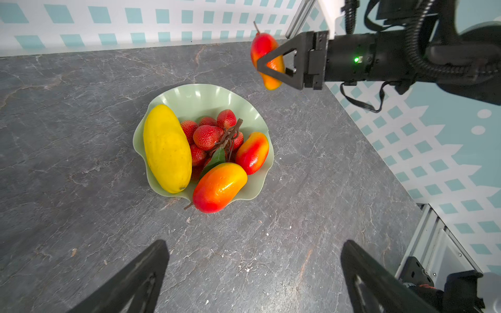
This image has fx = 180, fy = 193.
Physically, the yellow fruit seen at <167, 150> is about 11.5 centimetres in length.
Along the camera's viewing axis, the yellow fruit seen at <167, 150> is 22.8 centimetres out.
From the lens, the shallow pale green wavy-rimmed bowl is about 34.0 centimetres away.
